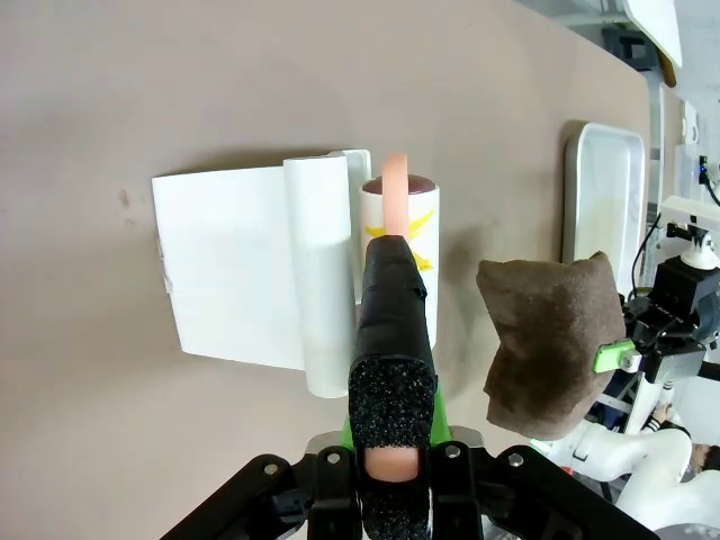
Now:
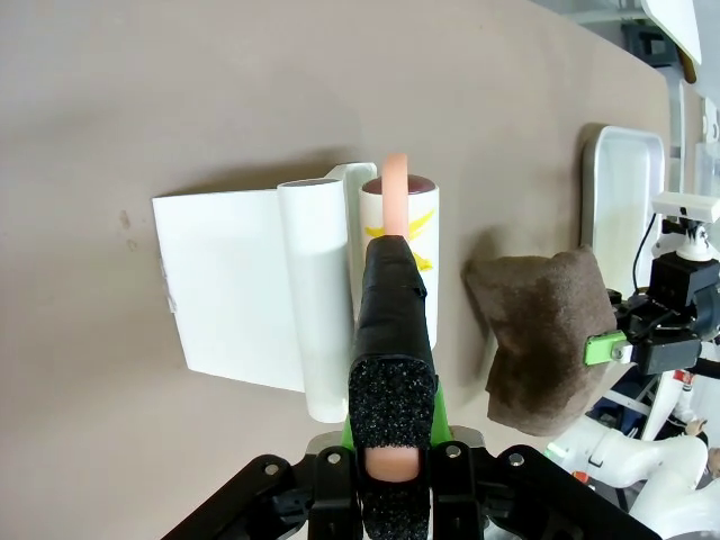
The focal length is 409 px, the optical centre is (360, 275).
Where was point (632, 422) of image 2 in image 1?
[614, 420]
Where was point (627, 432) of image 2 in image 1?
[610, 428]
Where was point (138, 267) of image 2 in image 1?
[136, 248]
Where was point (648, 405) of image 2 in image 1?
[629, 403]
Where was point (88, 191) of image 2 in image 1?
[88, 171]
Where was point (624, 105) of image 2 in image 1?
[606, 104]
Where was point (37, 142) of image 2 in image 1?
[39, 120]
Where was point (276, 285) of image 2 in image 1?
[277, 262]
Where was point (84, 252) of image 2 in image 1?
[82, 232]
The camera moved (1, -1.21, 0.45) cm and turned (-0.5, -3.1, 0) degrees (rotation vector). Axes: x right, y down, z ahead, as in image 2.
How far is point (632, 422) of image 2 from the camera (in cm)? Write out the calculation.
In image 1: (614, 420)
Lens distortion: too large to triangulate
Depth ≈ 180.9 cm
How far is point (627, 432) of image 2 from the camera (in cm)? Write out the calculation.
In image 1: (610, 428)
Lens distortion: too large to triangulate
Depth ≈ 186.0 cm
